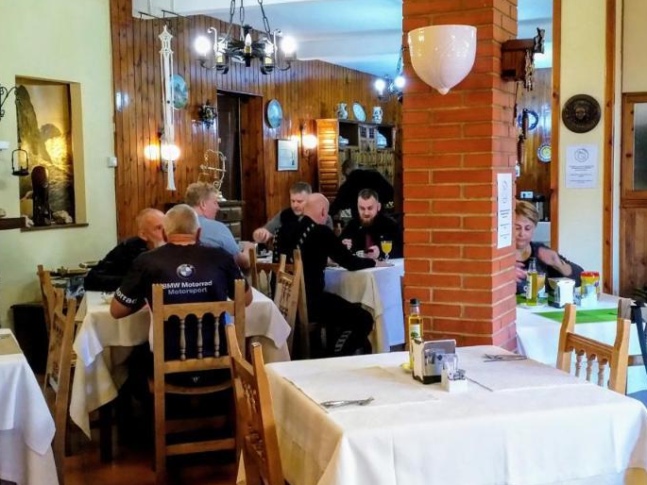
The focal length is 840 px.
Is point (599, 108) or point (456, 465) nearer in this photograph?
point (456, 465)

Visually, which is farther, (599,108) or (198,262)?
(599,108)

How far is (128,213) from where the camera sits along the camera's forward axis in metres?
8.02

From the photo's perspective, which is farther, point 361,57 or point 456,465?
point 361,57

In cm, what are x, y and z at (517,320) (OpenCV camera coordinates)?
(89, 36, 384)

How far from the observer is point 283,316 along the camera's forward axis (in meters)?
4.96

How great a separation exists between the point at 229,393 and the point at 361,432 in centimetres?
213

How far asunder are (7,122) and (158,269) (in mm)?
3522

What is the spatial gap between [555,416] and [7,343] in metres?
2.26

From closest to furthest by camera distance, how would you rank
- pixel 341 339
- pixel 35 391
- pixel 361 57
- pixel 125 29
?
pixel 35 391
pixel 341 339
pixel 125 29
pixel 361 57

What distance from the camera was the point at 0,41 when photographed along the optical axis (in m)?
6.74

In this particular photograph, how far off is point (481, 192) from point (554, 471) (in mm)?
1592

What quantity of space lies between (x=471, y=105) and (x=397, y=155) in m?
10.6

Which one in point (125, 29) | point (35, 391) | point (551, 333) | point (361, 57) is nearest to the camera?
point (35, 391)

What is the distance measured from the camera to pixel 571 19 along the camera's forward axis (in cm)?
641

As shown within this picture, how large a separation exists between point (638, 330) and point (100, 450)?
8.91 ft

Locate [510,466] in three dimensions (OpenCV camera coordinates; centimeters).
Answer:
(49, 59, 219)

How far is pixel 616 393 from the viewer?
7.92 ft

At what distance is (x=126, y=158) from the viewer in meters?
7.99

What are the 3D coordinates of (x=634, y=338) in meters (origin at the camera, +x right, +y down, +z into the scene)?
(1.36, 0.42, 3.62)

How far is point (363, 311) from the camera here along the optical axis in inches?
211

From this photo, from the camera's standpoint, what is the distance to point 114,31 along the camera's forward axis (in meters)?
7.81

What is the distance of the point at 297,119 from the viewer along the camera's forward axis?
36.2 ft
